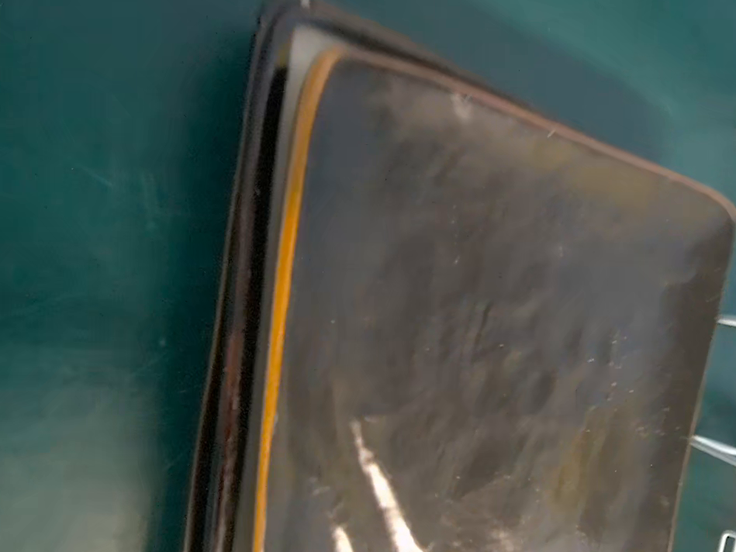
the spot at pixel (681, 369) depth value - 20.9 cm.
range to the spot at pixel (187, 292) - 14.3 cm.
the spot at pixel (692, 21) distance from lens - 24.4 cm.
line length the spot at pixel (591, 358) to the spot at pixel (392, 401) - 8.6 cm.
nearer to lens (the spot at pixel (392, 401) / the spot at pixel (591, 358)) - The spot at pixel (392, 401).
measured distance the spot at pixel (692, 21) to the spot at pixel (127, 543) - 30.3 cm.
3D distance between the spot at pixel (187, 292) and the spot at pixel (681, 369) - 19.9 cm.
